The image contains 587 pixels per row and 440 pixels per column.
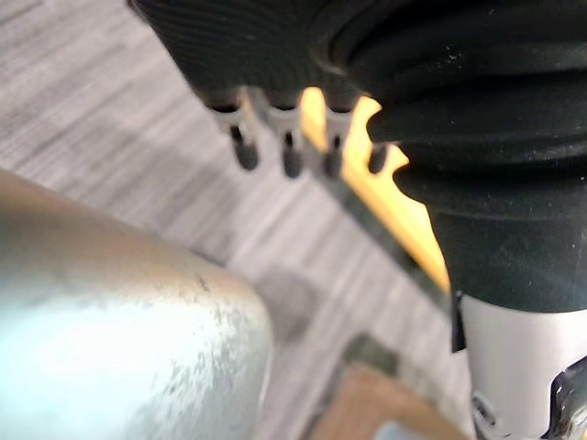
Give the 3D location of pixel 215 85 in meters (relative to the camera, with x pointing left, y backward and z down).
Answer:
(0.027, -0.086, -0.044)

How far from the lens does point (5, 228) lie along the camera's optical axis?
80 millimetres

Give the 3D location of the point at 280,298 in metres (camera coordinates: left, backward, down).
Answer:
(0.045, -0.581, 0.148)

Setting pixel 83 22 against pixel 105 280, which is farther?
pixel 83 22

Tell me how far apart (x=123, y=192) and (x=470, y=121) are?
0.553 m

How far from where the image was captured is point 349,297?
656 mm

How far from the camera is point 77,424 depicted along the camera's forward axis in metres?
0.074

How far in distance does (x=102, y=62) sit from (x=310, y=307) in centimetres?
61.2

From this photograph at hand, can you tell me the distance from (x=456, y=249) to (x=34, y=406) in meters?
0.115

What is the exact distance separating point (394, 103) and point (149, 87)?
598 mm

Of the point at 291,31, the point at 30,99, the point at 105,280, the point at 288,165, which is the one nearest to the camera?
the point at 291,31

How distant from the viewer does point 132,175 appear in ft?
1.610

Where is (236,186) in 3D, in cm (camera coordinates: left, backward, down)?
(13.4, -56.6, -8.6)

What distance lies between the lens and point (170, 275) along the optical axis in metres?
0.117

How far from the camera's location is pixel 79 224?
4.04 inches

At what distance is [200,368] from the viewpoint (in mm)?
108

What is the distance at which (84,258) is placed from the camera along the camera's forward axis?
3.60 inches

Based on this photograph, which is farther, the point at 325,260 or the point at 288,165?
the point at 325,260

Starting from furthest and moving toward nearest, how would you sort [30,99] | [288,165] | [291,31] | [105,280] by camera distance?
[30,99] > [288,165] > [105,280] > [291,31]

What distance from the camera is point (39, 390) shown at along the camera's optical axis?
69mm

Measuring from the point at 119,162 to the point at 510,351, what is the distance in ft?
1.884
